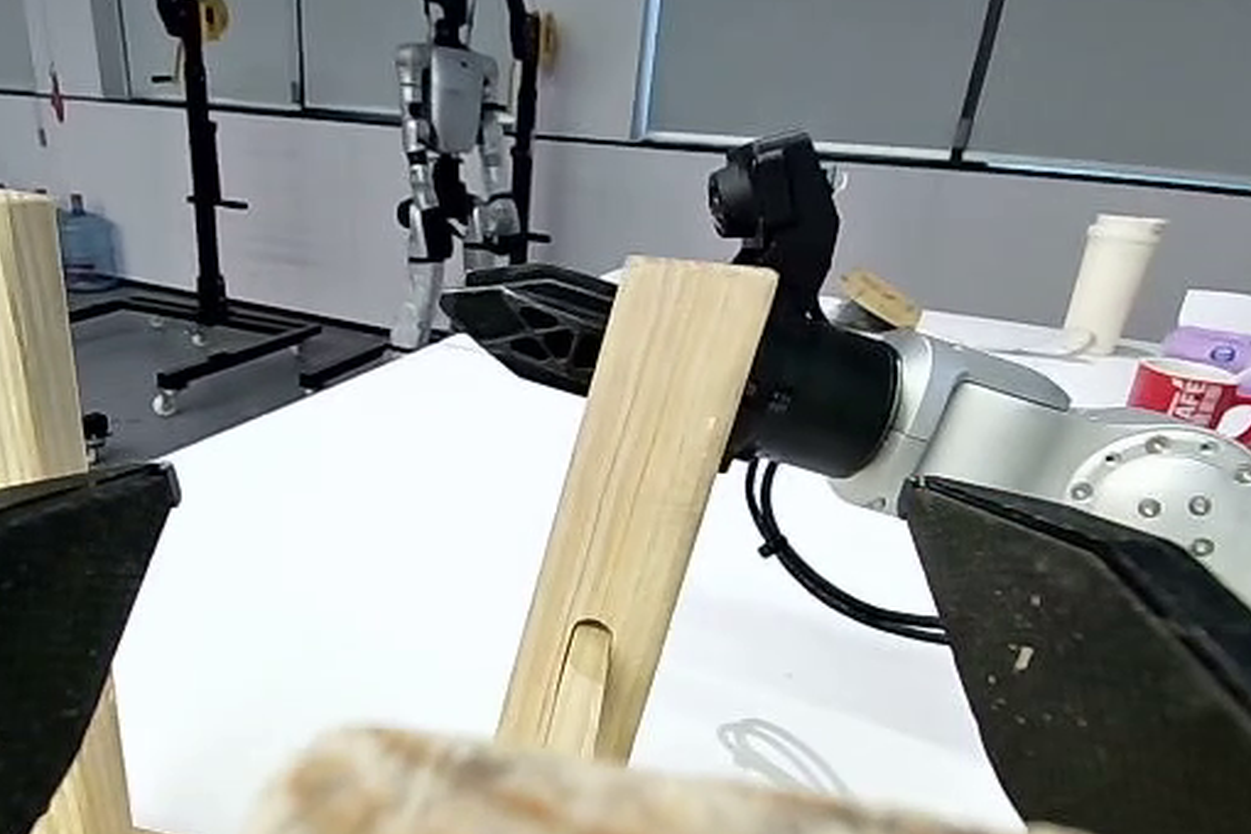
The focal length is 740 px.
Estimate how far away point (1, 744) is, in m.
0.07
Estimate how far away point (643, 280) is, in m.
0.17
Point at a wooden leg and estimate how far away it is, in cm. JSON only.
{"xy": [685, 327], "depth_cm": 16.7}
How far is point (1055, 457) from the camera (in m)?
0.23
